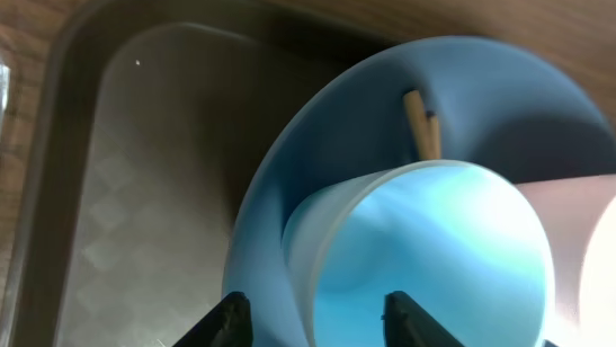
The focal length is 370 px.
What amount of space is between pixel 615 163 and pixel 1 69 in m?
0.260

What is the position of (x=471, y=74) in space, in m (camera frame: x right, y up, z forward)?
(0.073, 0.044, 0.163)

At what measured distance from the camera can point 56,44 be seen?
146mm

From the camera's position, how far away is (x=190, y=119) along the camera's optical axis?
0.162m

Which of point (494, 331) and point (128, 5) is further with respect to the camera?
point (128, 5)

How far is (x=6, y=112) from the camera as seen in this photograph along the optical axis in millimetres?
143

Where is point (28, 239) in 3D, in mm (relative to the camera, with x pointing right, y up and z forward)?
(-110, -26, 143)

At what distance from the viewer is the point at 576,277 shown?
0.114 metres

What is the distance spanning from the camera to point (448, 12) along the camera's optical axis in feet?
0.662

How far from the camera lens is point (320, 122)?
146 millimetres

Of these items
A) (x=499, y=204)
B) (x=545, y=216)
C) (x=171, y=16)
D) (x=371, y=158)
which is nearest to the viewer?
(x=499, y=204)

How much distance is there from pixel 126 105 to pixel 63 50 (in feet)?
0.096

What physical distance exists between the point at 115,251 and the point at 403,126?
0.142 meters

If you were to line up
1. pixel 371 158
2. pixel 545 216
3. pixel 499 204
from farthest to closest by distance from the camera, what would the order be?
pixel 371 158 → pixel 545 216 → pixel 499 204

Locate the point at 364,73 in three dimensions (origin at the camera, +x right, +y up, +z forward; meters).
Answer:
(0.021, 0.038, 0.139)

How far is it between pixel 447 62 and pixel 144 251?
0.503ft

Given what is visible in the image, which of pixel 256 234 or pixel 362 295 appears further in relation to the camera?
pixel 362 295

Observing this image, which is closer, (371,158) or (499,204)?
(499,204)

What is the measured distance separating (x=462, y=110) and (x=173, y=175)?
0.139m

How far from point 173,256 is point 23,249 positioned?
0.183 feet

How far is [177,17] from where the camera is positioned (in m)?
0.158

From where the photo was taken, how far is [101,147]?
15.2cm

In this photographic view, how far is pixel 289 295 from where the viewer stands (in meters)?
0.167
